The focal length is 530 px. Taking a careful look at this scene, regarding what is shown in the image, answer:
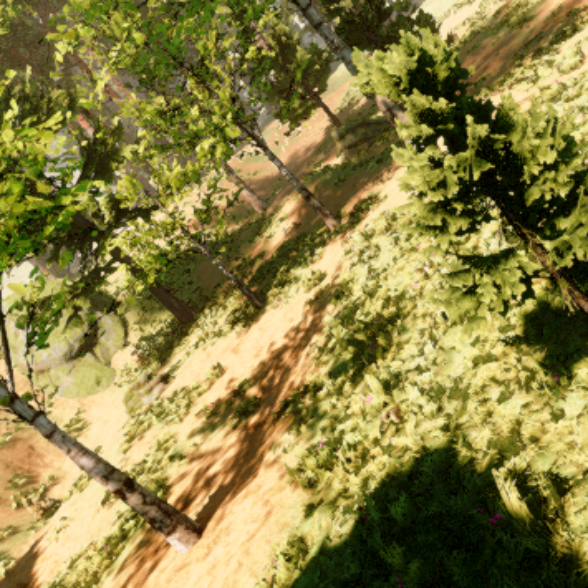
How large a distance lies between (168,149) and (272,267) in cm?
499

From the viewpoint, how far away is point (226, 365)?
574 inches

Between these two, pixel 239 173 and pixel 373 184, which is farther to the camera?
pixel 239 173

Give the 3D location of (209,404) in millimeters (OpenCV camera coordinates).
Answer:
(-1895, 2518, 13105)

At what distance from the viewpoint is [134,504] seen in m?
7.92

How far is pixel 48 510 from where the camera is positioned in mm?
16522

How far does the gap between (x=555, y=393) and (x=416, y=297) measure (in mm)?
3920

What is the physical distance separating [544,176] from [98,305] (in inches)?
925

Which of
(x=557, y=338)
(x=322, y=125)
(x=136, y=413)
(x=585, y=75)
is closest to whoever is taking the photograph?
(x=557, y=338)

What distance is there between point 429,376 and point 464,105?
3870 millimetres

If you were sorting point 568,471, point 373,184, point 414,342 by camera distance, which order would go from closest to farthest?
point 568,471
point 414,342
point 373,184

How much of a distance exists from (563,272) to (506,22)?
20.5 m

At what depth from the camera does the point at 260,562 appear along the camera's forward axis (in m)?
6.27

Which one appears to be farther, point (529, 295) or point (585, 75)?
point (585, 75)

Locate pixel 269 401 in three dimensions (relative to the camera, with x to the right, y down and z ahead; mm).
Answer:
(-433, 2114, 11172)

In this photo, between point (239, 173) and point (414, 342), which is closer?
point (414, 342)

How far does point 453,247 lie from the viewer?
9.07 m

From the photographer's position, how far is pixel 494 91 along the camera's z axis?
15132 mm

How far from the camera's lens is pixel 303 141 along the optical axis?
3670 cm

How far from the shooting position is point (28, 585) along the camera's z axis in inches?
461

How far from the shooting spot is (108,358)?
75.4 feet

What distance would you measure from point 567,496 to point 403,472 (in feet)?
5.83

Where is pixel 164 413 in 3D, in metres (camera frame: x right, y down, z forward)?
(-3.09, 2.84, 13.92)
